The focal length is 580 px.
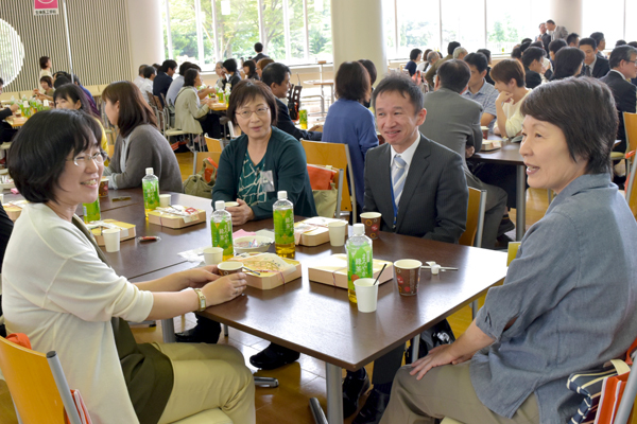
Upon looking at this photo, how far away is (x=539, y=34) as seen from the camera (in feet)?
47.0

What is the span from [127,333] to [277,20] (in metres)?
14.4

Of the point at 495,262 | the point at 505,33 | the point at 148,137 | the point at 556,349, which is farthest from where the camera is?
the point at 505,33

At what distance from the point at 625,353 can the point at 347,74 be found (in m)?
3.06

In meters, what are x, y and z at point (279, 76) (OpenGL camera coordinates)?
(-0.34, 1.19, -5.11)

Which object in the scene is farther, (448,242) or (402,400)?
(448,242)

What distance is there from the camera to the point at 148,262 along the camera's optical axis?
2047 mm

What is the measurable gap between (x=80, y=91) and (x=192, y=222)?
78.4 inches

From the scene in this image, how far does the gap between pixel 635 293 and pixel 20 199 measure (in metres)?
2.84

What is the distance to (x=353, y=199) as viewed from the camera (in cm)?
378

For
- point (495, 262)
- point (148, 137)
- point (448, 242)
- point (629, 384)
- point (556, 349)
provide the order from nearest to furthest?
1. point (629, 384)
2. point (556, 349)
3. point (495, 262)
4. point (448, 242)
5. point (148, 137)

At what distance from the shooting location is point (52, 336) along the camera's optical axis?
1.40m

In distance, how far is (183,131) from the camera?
8125mm

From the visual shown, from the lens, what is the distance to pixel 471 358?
4.99 ft

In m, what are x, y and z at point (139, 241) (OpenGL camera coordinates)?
(-0.71, -0.12, -2.31)

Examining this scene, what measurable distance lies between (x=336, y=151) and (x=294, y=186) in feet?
3.70

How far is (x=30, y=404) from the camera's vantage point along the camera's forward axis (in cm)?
123

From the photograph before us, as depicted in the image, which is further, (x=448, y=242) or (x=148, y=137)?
(x=148, y=137)

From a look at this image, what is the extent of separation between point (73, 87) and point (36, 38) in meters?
9.00

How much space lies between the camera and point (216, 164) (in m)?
3.47

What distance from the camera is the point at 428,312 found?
1.53 metres

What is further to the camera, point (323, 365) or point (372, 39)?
point (372, 39)

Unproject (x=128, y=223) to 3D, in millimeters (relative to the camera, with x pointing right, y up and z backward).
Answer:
(-834, -49, -2549)
